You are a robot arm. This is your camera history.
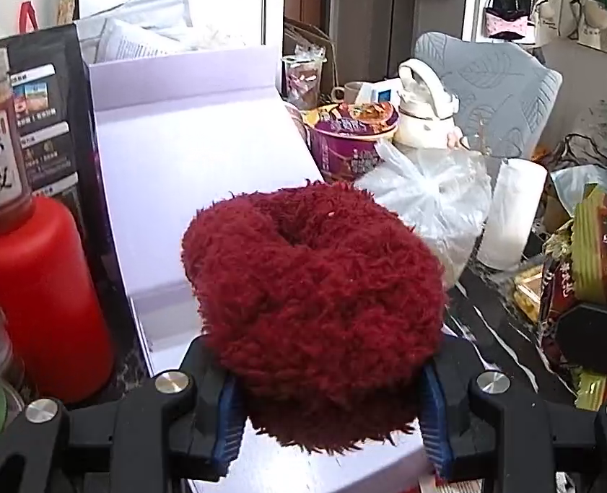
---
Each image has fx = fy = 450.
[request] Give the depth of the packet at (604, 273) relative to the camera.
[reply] 10.4 cm
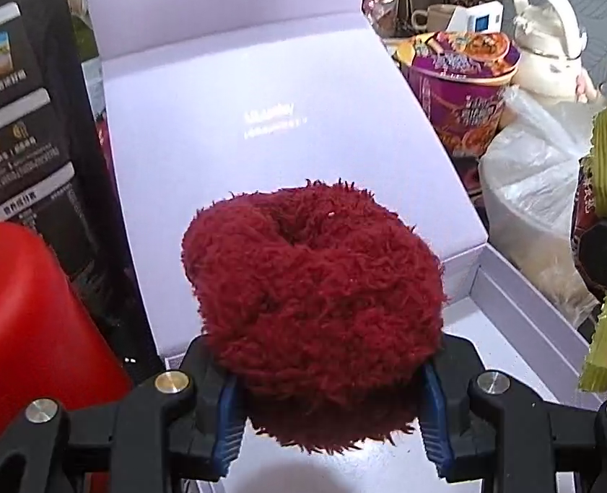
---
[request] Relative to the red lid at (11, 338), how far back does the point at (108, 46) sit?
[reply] 14.0 cm
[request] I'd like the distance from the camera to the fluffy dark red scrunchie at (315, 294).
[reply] 8.3 cm
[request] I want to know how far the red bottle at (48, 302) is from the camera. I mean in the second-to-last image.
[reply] 27.4 cm
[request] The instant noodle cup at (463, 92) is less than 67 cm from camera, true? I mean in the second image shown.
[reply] yes
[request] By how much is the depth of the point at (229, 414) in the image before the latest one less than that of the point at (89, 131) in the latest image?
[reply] 16.4 cm
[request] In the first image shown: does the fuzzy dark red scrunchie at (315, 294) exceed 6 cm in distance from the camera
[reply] yes
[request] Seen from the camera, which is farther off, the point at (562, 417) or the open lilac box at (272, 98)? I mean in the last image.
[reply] the open lilac box at (272, 98)
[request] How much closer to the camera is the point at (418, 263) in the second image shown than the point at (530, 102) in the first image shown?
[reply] 56.9 cm
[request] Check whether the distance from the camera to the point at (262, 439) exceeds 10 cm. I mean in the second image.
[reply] yes
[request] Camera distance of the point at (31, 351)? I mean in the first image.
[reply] 27.7 cm
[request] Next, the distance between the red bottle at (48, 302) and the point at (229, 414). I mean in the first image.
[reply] 25.2 cm
